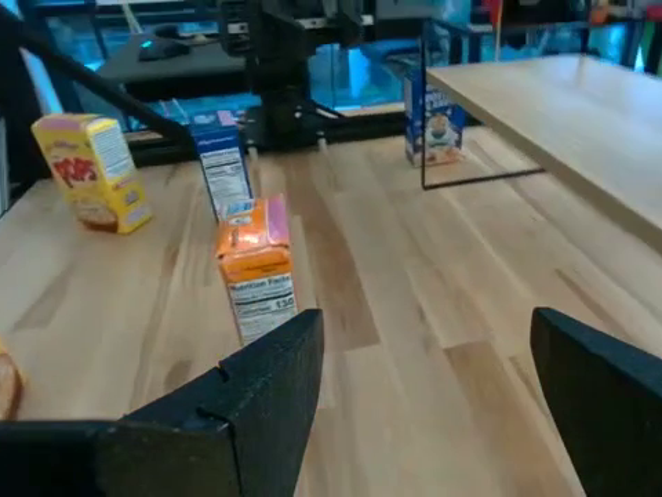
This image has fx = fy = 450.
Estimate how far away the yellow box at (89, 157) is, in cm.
45.4
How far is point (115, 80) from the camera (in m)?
0.914
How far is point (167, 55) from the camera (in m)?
1.043
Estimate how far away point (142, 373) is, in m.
0.333
